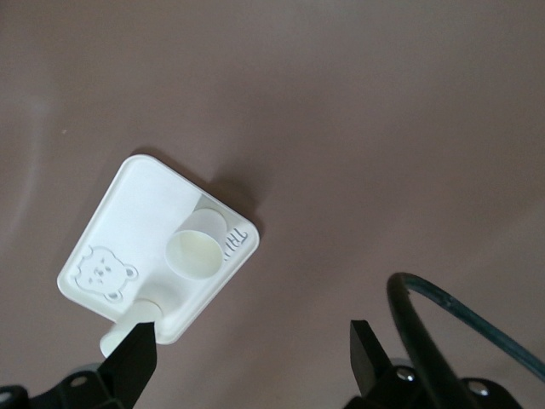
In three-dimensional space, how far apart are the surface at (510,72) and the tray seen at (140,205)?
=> 50 cm
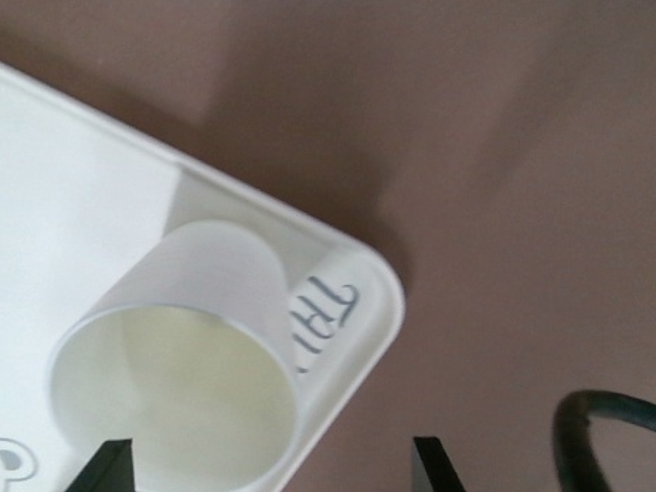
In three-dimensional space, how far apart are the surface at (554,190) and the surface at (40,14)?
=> 21 cm
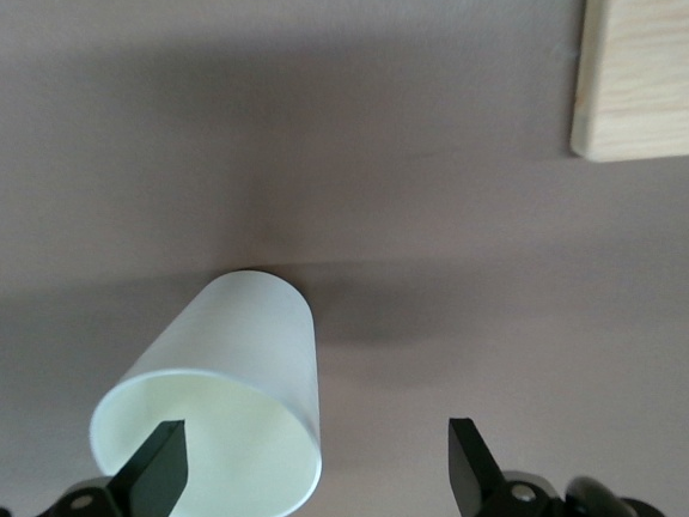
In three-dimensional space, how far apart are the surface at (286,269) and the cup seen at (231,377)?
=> 8 cm
